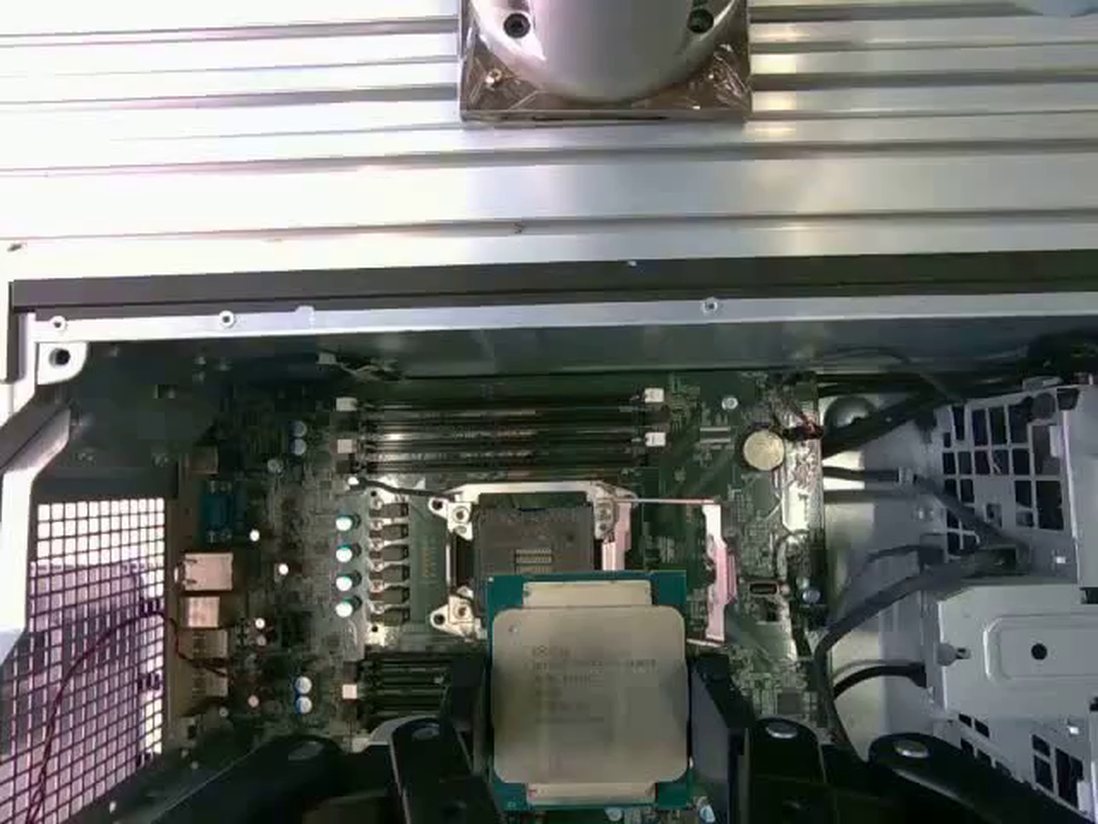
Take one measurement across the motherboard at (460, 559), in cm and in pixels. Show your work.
True size ≈ 30.2 cm
Edges: (182, 559), (824, 559)
Size in the image = 824 − 182 = 642 px
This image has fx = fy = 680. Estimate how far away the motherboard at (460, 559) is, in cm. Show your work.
Depth = focal length × true size ÷ size in the image = 680 × 30.2 ÷ 642 = 32.0 cm
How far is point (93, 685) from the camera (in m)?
0.254
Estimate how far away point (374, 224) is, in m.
0.369
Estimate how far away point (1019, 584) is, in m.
0.251
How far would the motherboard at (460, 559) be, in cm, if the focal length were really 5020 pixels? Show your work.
Depth = focal length × true size ÷ size in the image = 5020 × 30.2 ÷ 642 = 236.1 cm
